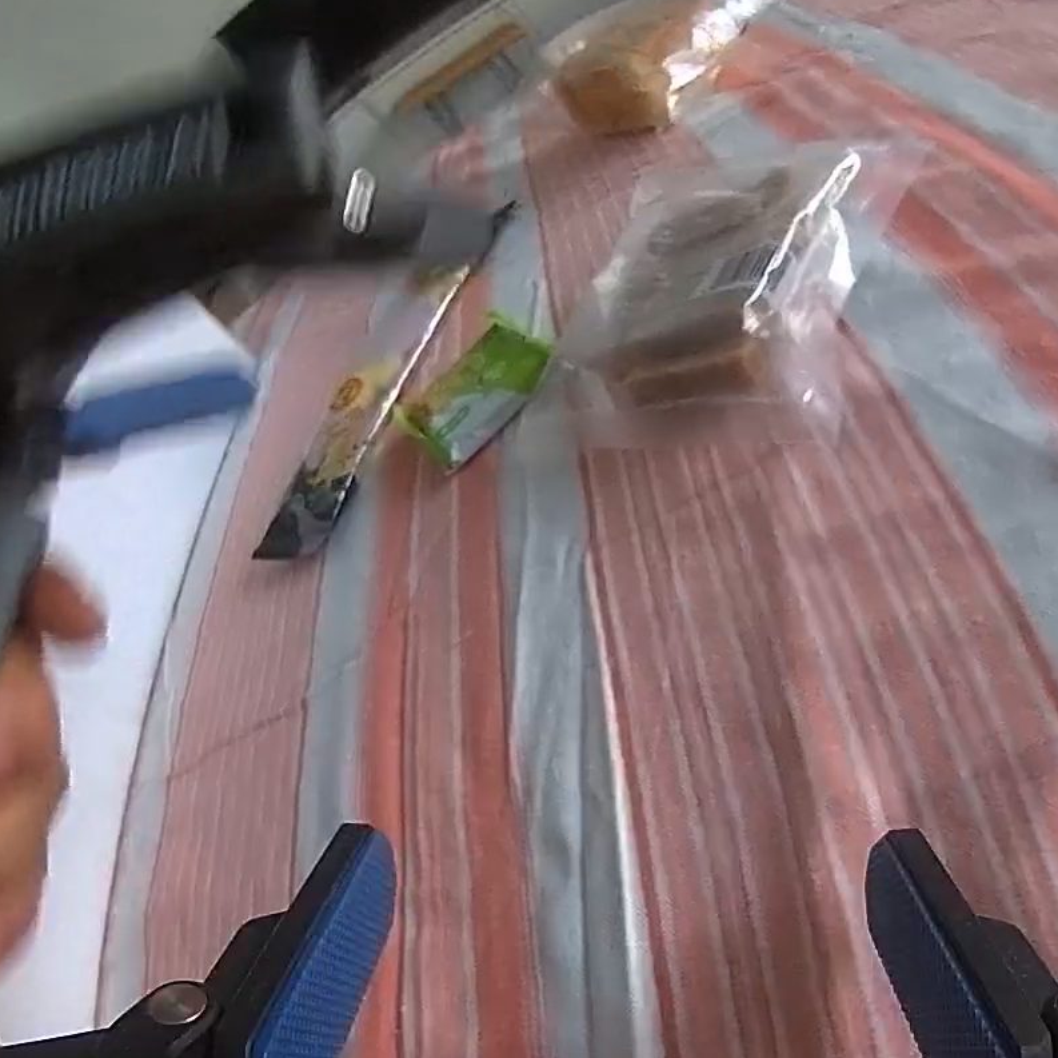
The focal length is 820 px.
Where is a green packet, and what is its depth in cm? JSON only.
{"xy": [480, 392], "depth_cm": 27.2}
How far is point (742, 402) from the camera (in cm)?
21.0
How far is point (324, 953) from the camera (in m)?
0.09
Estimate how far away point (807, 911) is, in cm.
13.2
